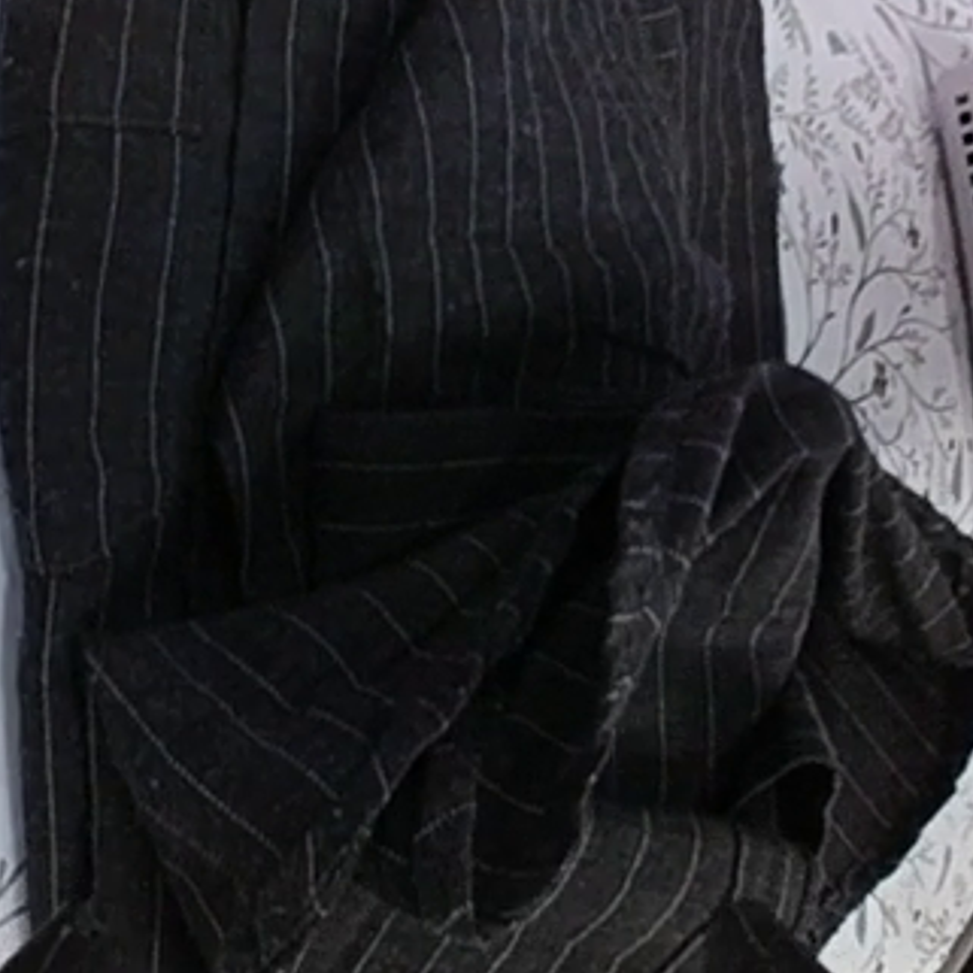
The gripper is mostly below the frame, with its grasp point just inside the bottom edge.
Gripper needs to go left or right to reach the cloth at (495, 628)?
Options: left | right
Answer: right
gripper pushed 4 cm where it points... still short of the cloth at (495, 628)?
Options: Yes | No
Answer: Yes
